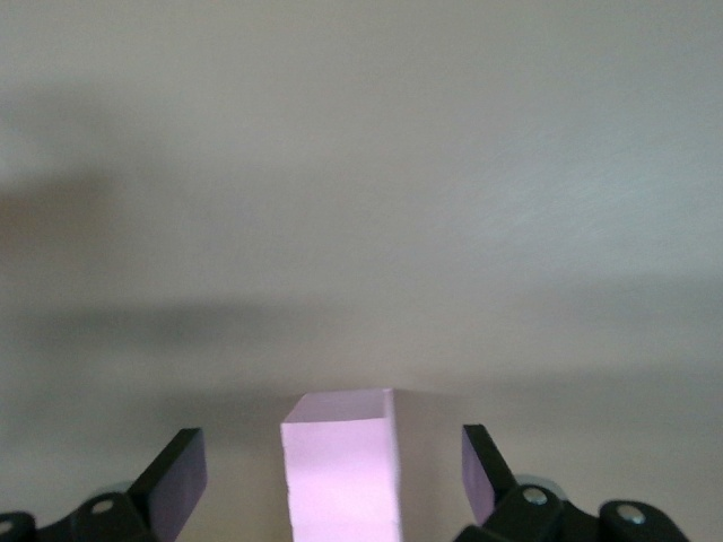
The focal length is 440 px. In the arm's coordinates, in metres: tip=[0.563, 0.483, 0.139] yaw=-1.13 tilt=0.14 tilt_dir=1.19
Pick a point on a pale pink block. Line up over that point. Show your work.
Pale pink block: at (339, 468)
Spot straight below the gripper: (366, 356)
Error right in the picture ≈ -0.012 m
Error up in the picture ≈ -0.051 m
Picture right, in the arm's axes = (cos(yaw), sin(yaw)) = (cos(-1.13), sin(-1.13)) = (0.427, -0.904)
Picture up, in the arm's axes = (-sin(yaw), cos(yaw)) = (0.904, 0.427)
Move = error right × picture right + error up × picture up = -0.012 × (0.427, -0.904) + (-0.051) × (0.904, 0.427) = (-0.051, -0.011) m
Target = tip + move = (0.563, 0.483) + (-0.051, -0.011) = (0.512, 0.472) m
Length of the move = √((-0.051)² + (-0.011)²) = 0.052 m
Lined up to begin with (within 0.02 m)? 0.052 ≥ 0.02, so no
